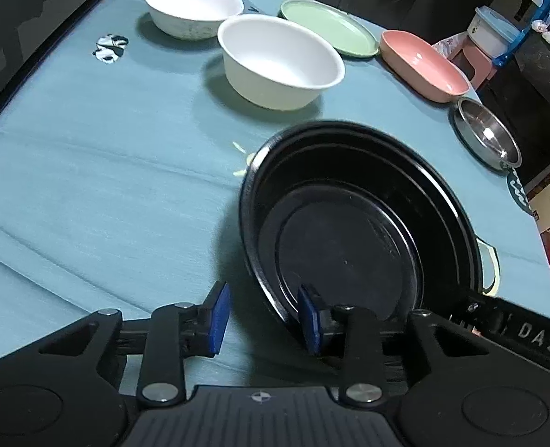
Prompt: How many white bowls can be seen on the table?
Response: Two white bowls.

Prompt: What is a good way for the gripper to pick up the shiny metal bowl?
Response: Gently pinch its rim.

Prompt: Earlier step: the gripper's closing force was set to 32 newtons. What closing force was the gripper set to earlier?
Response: 32 newtons.

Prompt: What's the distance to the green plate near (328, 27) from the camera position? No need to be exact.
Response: Looks like 42 cm.

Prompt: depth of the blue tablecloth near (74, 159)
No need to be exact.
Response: I'd estimate 20 cm.

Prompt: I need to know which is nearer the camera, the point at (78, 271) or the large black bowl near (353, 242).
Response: The point at (78, 271).

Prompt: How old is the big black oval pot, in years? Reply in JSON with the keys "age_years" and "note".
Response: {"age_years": null, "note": "The pot's age can't be told from the photo."}

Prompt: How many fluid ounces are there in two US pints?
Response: Two US pints equal 32 US fluid ounces.

